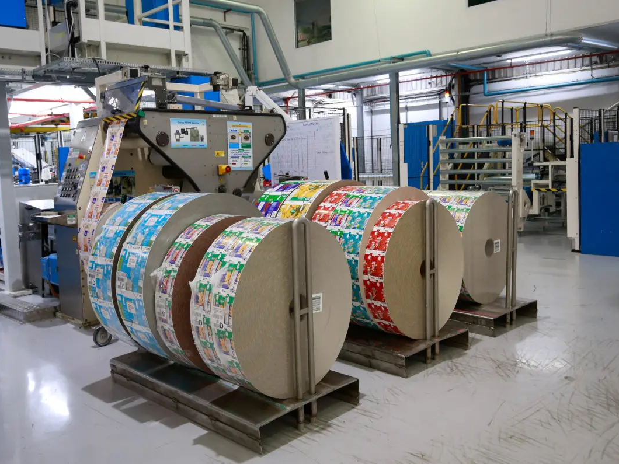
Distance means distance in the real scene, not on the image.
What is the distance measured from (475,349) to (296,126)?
517 cm

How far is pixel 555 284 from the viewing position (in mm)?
6335

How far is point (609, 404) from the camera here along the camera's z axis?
3.28m

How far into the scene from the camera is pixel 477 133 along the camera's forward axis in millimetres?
11062

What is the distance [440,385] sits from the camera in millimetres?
3633

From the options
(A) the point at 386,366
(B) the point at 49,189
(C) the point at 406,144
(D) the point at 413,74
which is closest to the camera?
(A) the point at 386,366

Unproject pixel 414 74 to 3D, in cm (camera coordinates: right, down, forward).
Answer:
(289, -431, 1596)

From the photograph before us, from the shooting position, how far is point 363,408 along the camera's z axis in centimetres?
333

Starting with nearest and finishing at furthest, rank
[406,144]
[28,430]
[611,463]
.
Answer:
[611,463]
[28,430]
[406,144]

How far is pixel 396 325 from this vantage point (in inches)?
154

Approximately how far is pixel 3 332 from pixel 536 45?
822 cm

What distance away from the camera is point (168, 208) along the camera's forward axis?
337cm

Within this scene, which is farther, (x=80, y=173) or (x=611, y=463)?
(x=80, y=173)

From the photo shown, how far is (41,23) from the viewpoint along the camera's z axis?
6.07 metres

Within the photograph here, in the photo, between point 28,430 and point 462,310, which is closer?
point 28,430

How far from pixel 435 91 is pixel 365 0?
503cm

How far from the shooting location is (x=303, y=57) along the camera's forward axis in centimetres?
1248

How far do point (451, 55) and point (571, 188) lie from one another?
10.4ft

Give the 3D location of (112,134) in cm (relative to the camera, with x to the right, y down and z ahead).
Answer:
(-174, -86, 511)

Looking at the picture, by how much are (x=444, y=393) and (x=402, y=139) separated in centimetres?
691

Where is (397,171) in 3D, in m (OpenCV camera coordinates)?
(1.68, -1.15, 11.13)

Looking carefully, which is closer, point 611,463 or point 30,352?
point 611,463

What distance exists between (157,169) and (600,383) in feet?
13.8
